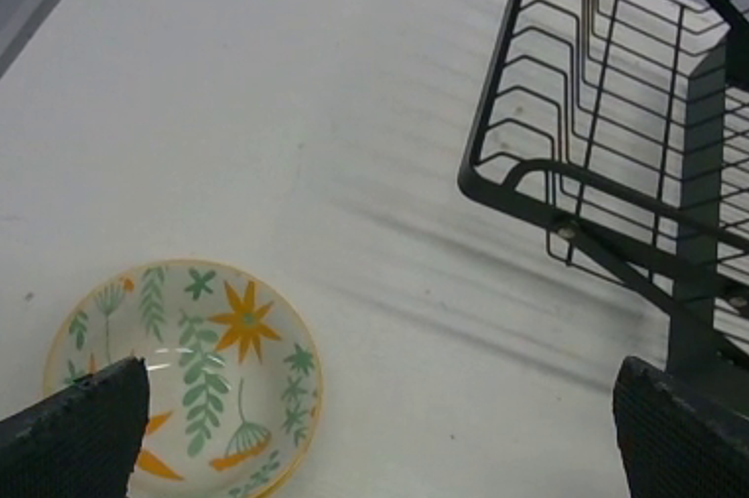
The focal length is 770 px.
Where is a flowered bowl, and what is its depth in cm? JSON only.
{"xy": [229, 355], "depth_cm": 39.4}
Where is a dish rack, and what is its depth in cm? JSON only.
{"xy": [684, 138], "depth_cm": 54.4}
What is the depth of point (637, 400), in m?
0.136
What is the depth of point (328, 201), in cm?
47.7
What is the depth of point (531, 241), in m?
0.507
